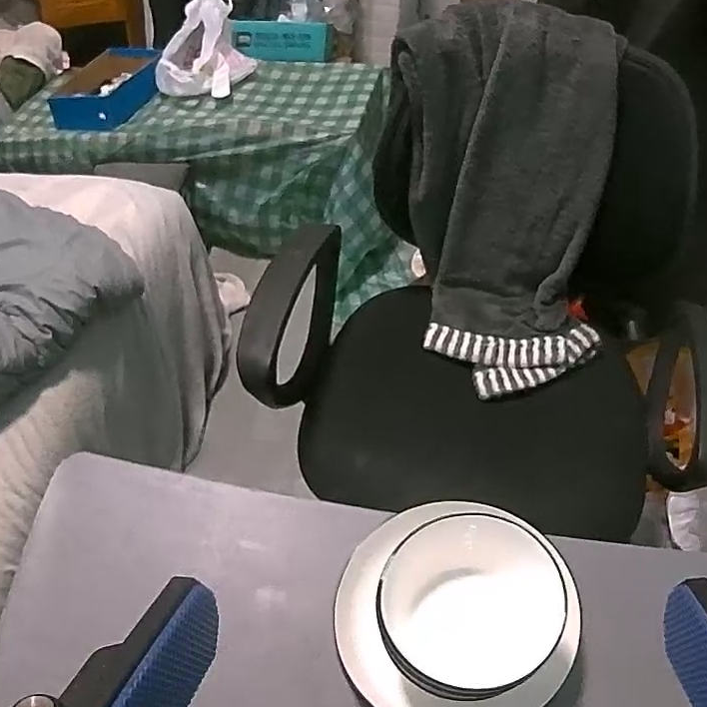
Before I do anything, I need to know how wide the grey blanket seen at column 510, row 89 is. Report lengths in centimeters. The grey blanket seen at column 510, row 89: about 25.3 cm.
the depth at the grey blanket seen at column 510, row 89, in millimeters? 682 mm or so.
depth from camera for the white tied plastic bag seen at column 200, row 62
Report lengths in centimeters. 136.6 cm.
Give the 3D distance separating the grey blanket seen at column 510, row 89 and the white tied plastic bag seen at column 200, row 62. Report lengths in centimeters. About 113.8 cm.
